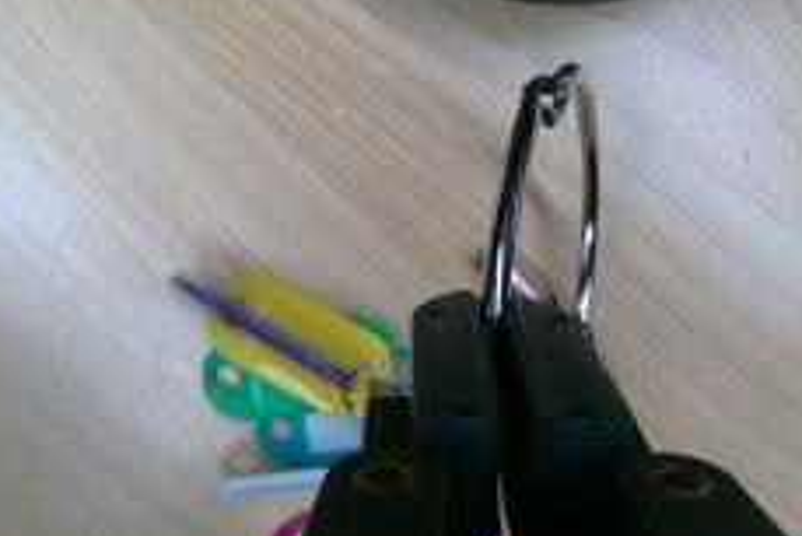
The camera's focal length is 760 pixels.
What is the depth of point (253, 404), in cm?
18.5
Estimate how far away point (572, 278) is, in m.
0.190
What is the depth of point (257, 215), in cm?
17.9
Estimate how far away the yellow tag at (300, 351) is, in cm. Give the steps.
True span: about 2.2 cm
Opposite edges: (281, 390), (324, 306)
Span in the image = sqrt((324 - 281)^2 + (390 - 306)^2) = 94 px
Distance from the camera = focal length * true span / span in the image = 760 * 2.2 / 94 = 17.8 cm
